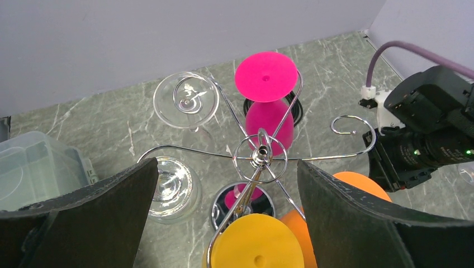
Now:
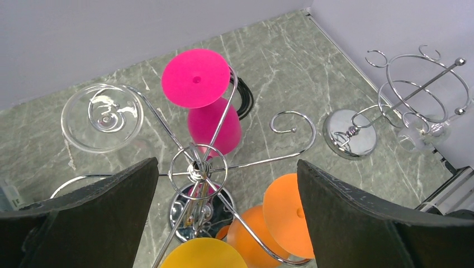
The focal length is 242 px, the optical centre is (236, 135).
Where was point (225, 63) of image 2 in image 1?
[294, 65]
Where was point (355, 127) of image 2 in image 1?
hidden
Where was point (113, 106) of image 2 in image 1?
[193, 92]
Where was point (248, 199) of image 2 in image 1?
[288, 207]
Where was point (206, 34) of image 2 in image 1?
[263, 48]
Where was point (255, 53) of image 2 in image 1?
[309, 69]
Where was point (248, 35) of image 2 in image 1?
[303, 51]
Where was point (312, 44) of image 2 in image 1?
[367, 65]
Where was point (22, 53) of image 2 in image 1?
[110, 50]
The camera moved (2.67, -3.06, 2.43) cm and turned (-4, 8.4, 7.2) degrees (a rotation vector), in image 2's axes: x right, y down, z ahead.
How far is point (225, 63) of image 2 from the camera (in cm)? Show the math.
Match in image 1: (294, 65)
Lens distortion: small
Corrected for the turn = (294, 65) rotated by (4, -8.4, -7.2) degrees = (248, 43)
Shift in x = 248 − 225 = 23 px
Pixels from centre = 248 − 236 = 12 px
Depth = (focal length × move right − pixels from centre × move ahead) / shift = (242 × 2.67 − 12 × 2.43) / 23 = (646.14 − 29.16) / 23 = 616.98 / 23 = 26.8 cm
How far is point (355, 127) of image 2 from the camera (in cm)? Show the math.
Match in image 1: hidden, so can't triangulate
Depth by eye ≈ 63.7 cm
